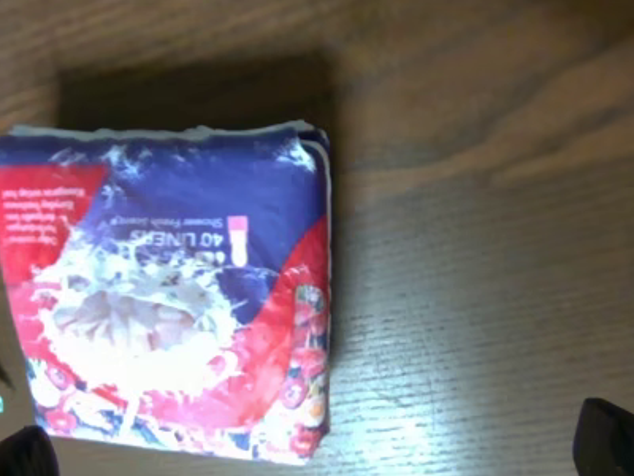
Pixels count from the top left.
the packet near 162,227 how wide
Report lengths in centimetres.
Best guess: 12.2 cm.

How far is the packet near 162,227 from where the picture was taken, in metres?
It's 0.173 m away.

